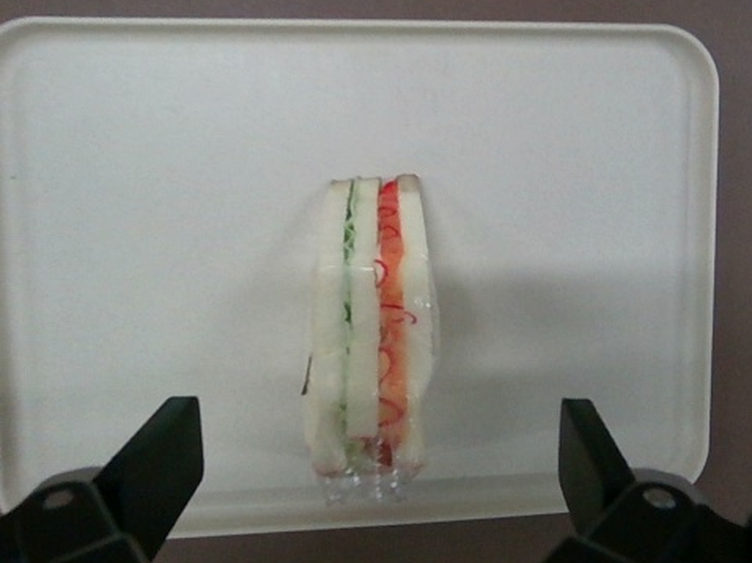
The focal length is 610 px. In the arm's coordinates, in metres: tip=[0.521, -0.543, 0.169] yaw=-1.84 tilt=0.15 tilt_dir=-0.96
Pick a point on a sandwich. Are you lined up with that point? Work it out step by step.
Sandwich: at (375, 327)
Spot straight below the gripper: (378, 323)
Gap right in the image ≈ -0.002 m
Gap up in the image ≈ -0.001 m
Image right, in the arm's axes = (cos(yaw), sin(yaw)) = (cos(-1.84), sin(-1.84)) = (-0.266, -0.964)
Image up, in the arm's axes = (-sin(yaw), cos(yaw)) = (0.964, -0.266)
Move = gap right × image right + gap up × image up = -0.002 × (-0.266, -0.964) + (-0.001) × (0.964, -0.266) = (0.000, 0.002) m
Goal = tip + move = (0.521, -0.543) + (0.000, 0.002) = (0.521, -0.541) m
Distance to move = √(0.000² + 0.002²) = 0.002 m
Lined up (within 0.02 m)? 0.002 < 0.02, so yes
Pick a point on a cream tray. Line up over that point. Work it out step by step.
Cream tray: at (129, 175)
Spot straight below the gripper: (378, 323)
Gap right in the image ≈ -0.124 m
Gap up in the image ≈ 0.065 m
Image right, in the arm's axes = (cos(yaw), sin(yaw)) = (cos(-1.84), sin(-1.84)) = (-0.266, -0.964)
Image up, in the arm's axes = (-sin(yaw), cos(yaw)) = (0.964, -0.266)
Move = gap right × image right + gap up × image up = -0.124 × (-0.266, -0.964) + 0.065 × (0.964, -0.266) = (0.096, 0.102) m
Goal = tip + move = (0.521, -0.543) + (0.096, 0.102) = (0.617, -0.441) m
Distance to move = √(0.096² + 0.102²) = 0.140 m
Lined up before the move (within 0.02 m)? 0.140 ≥ 0.02, so no
